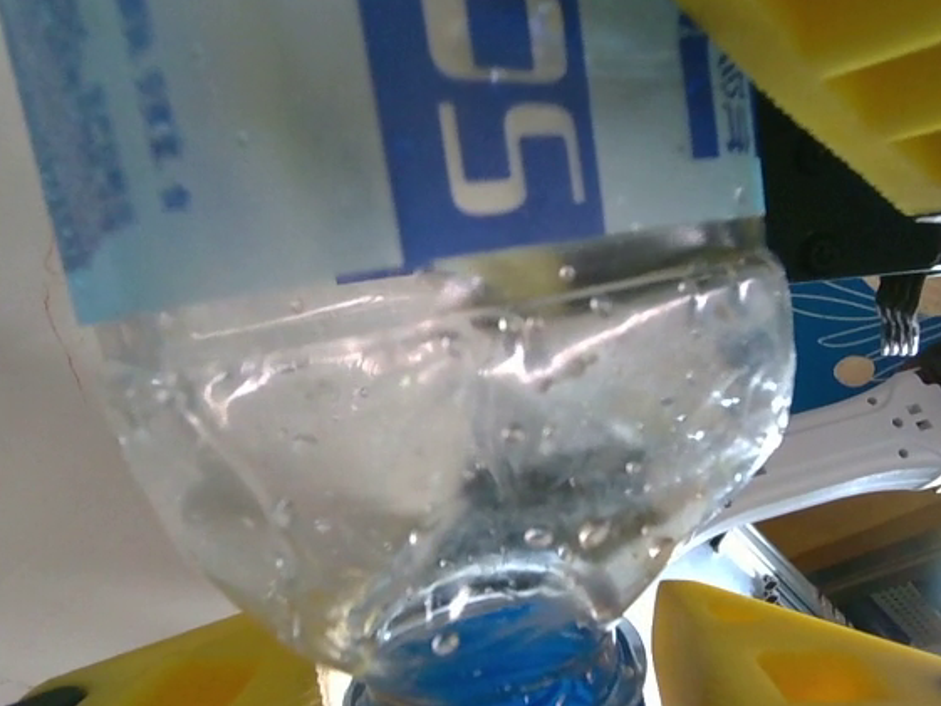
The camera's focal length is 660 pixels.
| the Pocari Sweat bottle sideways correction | 0.2 inches to the left |
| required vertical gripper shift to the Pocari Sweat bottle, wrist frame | 2.1 inches up |
